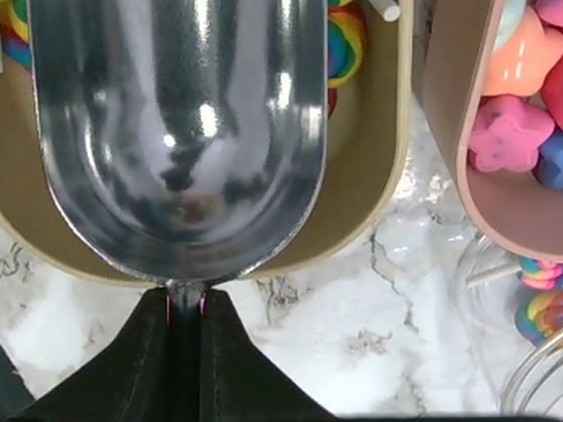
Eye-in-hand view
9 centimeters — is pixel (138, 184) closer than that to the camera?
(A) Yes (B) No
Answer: (B) No
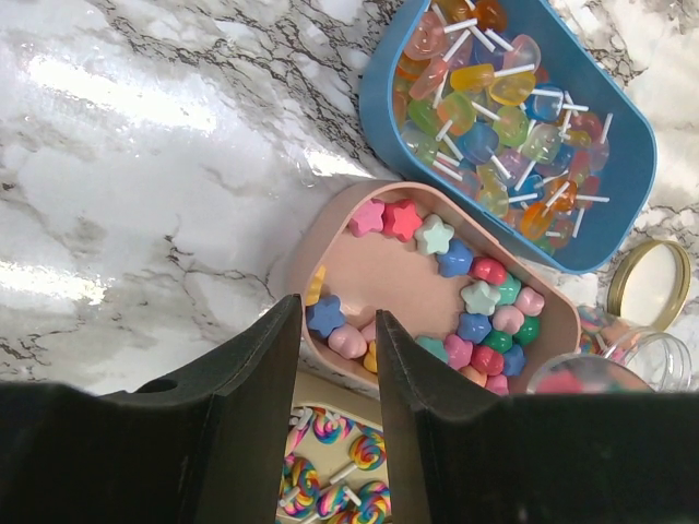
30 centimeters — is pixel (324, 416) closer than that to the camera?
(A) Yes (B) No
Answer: (A) Yes
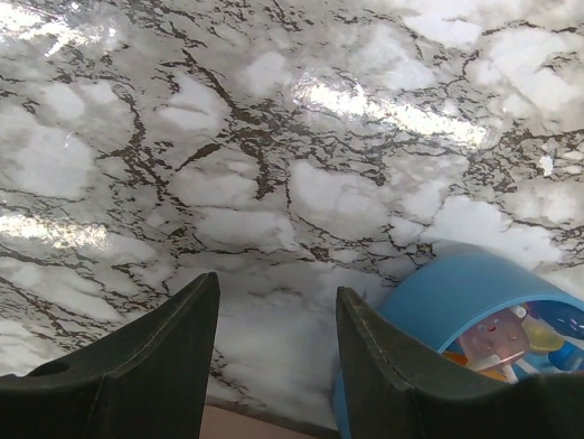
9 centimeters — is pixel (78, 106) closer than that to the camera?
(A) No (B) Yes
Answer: (A) No
